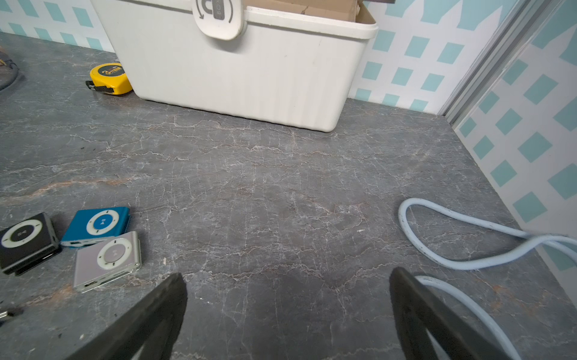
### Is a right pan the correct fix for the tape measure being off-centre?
no

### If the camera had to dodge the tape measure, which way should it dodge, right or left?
right

